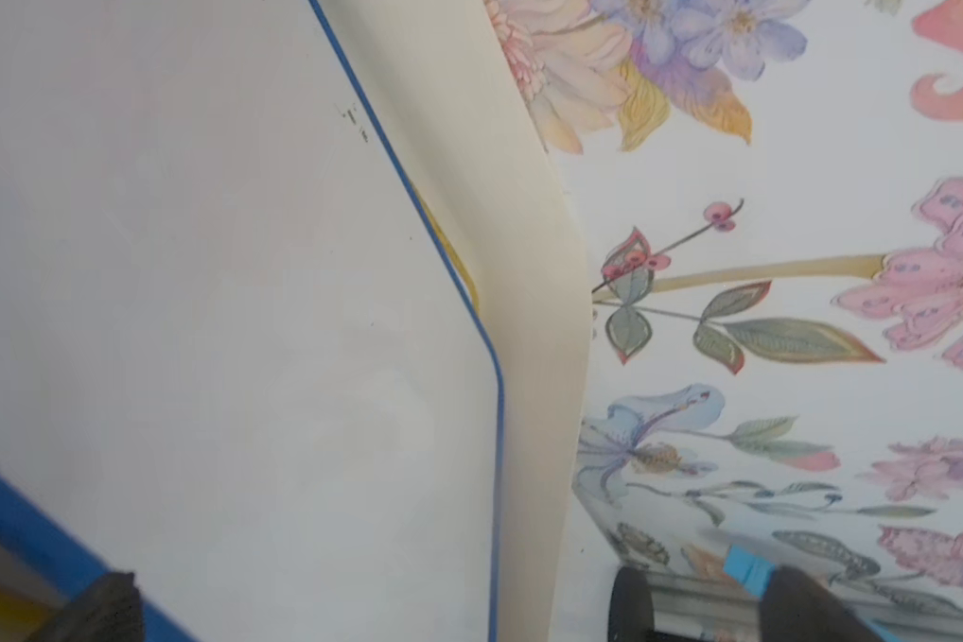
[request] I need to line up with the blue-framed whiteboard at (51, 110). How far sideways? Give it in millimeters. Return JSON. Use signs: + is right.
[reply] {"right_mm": -104}
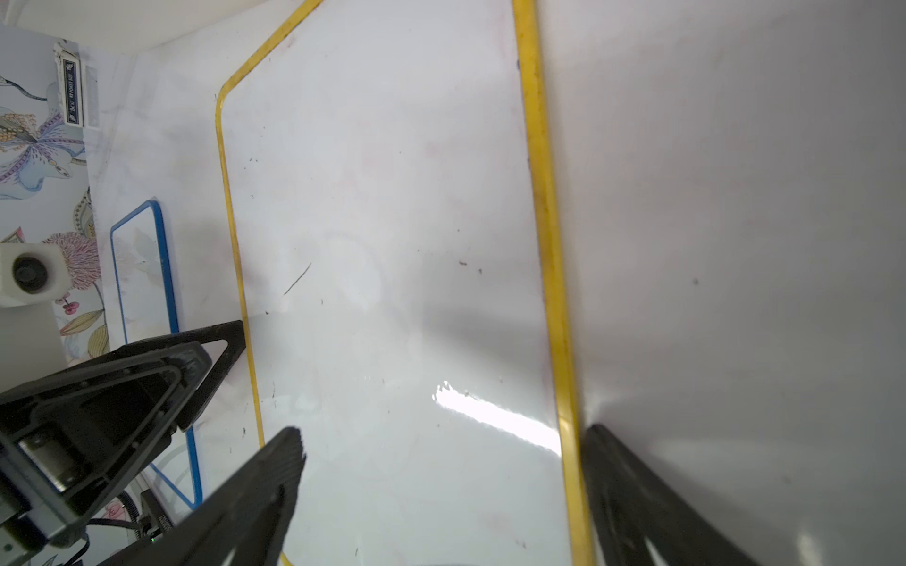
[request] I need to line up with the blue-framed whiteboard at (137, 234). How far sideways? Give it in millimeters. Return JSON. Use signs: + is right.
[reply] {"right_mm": -350}
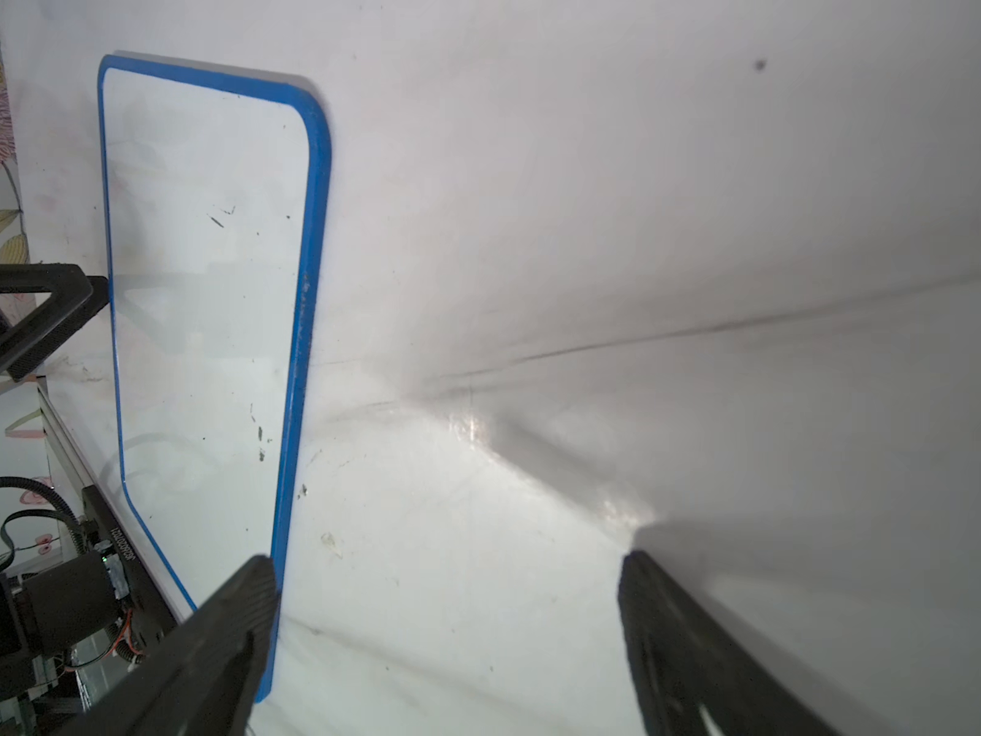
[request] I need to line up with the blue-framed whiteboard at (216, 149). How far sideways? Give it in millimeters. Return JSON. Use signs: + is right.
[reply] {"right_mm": -101}
